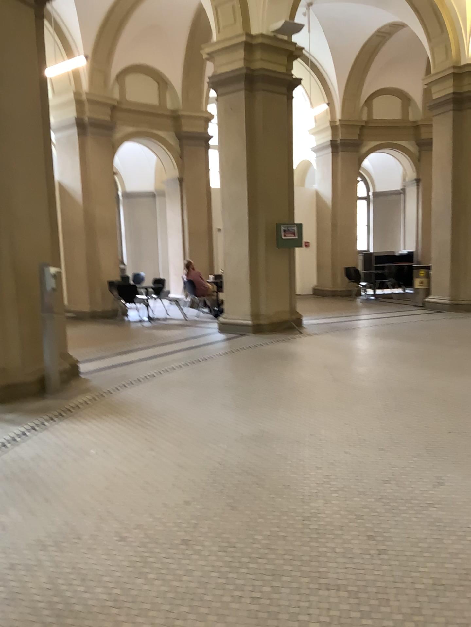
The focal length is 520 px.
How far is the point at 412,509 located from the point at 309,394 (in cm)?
215

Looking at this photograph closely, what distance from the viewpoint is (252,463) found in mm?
3443

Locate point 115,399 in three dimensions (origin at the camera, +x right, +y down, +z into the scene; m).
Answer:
(-1.14, 0.82, 4.90)

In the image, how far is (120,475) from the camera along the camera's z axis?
332cm

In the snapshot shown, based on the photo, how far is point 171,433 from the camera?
13.2 ft

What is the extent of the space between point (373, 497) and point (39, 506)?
6.16 ft

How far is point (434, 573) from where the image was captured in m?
2.26

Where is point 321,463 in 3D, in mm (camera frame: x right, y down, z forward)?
(554, 989, 3410)

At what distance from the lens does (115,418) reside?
4.38 metres

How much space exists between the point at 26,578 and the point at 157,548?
0.58 meters

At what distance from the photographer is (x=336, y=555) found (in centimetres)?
239

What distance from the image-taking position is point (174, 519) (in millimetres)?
2758

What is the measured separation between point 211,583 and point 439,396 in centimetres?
315

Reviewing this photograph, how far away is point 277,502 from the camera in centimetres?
291

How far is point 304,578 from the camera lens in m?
2.24

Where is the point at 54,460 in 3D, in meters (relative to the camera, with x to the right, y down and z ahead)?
(-1.25, 1.02, 3.59)
